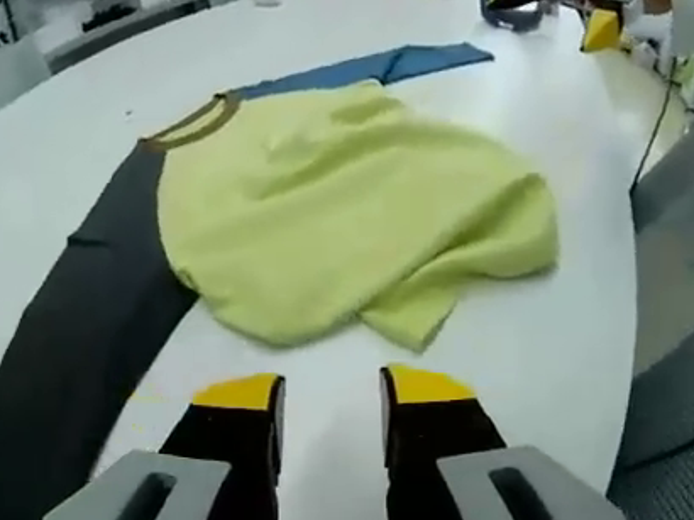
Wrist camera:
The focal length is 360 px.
[request] How far does the white table at 557,348 lie from the point of view of this shot? Measure in centimeters. Don't use digits.
[reply] Eighteen centimetres.
[request] Is it more than 33 centimetres from the camera to the surface at 564,41?
[reply] Yes.
[request] Any idea how far the black stretch at 66,348 is from the yellow garment at 354,202? Measure in centimeters. Don't use digits.
[reply] Twenty-three centimetres.
[request] From the camera's point of view, which is nearer: the blue stretch at 388,66 or the brown collar at 188,121?
[reply] The brown collar.
